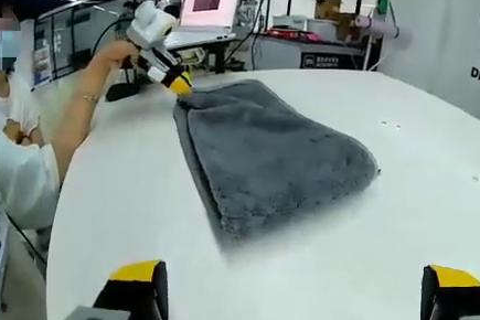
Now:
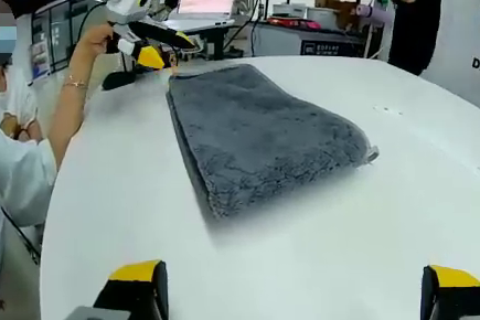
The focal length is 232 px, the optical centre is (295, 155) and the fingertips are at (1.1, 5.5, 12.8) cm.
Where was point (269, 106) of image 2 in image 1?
[280, 126]
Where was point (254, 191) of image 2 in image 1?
[266, 218]
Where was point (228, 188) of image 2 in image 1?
[242, 214]
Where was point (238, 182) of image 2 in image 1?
[251, 208]
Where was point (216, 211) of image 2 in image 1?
[229, 235]
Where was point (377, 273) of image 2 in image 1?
[380, 286]
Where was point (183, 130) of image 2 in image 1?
[195, 149]
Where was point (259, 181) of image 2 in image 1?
[272, 209]
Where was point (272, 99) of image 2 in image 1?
[283, 120]
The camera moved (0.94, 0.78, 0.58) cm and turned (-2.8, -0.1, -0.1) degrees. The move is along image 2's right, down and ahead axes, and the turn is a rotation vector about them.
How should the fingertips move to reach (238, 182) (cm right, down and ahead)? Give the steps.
In image 1: (251, 208)
Lens distortion: small
Without the rotation = (251, 208) rotated by (2.8, 0.1, 0.1) degrees = (252, 196)
Parallax in x = 252 - 238 = 14 px
Pixels from centre = 252 - 295 = -43 px
Depth = (focal length * move right - pixels from centre * move ahead) / parallax = (232 * 0.94 - (-43) * 0.58) / 14 = (218.08 - (-24.94)) / 14 = 243.02 / 14 = 17.4 cm
Right of the camera = (x - centre x) * depth / focal length = (238 - 295) * 17.4 / 232 = -4.3 cm
Down from the camera = (y - centre y) * depth / focal length = (182 - 155) * 17.4 / 232 = 2.0 cm
From the fingertips = (right, down, depth) - fingertips = (-4.3, 2.0, 17.4) - (1.1, 5.5, 12.8) = (-5.4, -3.5, 4.6) cm
Between the fingers? no
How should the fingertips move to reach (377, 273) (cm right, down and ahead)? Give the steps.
In image 1: (380, 286)
Lens distortion: too large to triangulate
Estimated depth: about 16.6 cm
Right of the camera: about 6.8 cm
Down from the camera: about 9.7 cm
From the fingertips = (right, down, depth) - fingertips = (6.8, 9.7, 16.6) - (1.1, 5.5, 12.8) = (5.7, 4.2, 3.8) cm
Between the fingers? no
